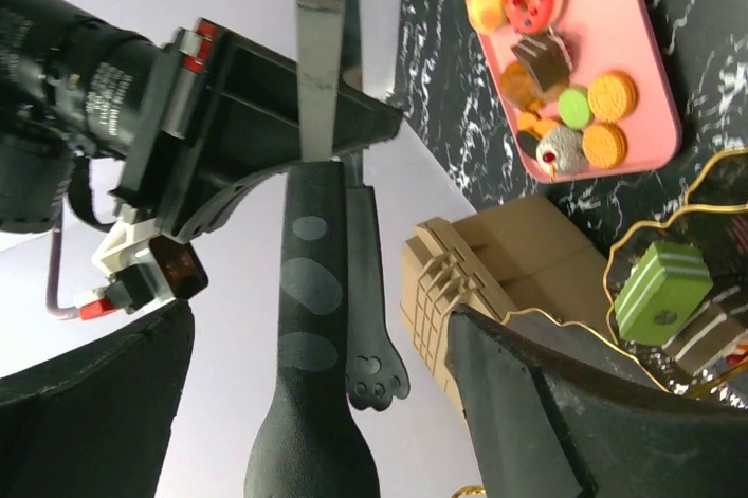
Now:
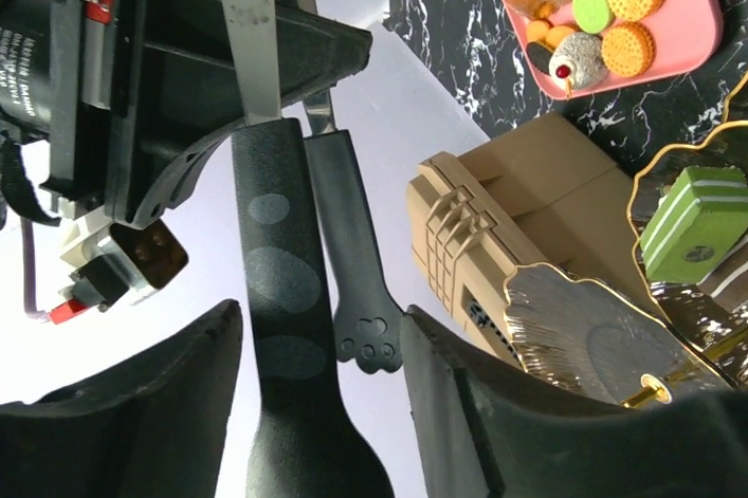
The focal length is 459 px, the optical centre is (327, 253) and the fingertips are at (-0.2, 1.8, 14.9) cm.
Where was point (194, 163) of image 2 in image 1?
[237, 195]
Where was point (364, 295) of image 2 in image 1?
[365, 333]
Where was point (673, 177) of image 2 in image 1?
[643, 249]
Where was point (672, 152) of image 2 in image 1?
[642, 229]
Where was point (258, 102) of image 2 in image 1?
[315, 146]
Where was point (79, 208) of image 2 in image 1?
[137, 216]
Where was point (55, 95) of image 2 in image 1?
[140, 121]
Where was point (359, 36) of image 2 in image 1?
[393, 112]
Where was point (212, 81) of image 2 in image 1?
[267, 130]
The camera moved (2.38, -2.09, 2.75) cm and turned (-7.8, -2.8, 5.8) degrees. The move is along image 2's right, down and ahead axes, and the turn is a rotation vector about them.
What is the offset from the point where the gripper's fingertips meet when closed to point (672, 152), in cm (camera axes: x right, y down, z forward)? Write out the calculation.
Same point in image 1: (642, 229)
Lens distortion: small
With the camera's turn undone = (642, 229) rotated by (7.8, 2.8, -5.8) degrees = (676, 128)
Shift in y = 128 - 152 = -24 px
Pixels from centre = 128 - 253 = -125 px
Depth = (focal length · move down - pixels from centre · move ahead) / shift = (459 · (-2.09) - (-125) · 2.75) / (-24) = (-959.31 - (-343.75)) / (-24) = -615.56 / (-24) = 25.6 cm
Right of the camera ≈ 19.6 cm
Down from the camera ≈ -5.7 cm
Offset = (right, down, depth) - fingertips = (19.6, -5.7, 25.6) - (-0.2, 1.8, 14.9) = (19.8, -7.5, 10.7) cm
Between the fingers? no
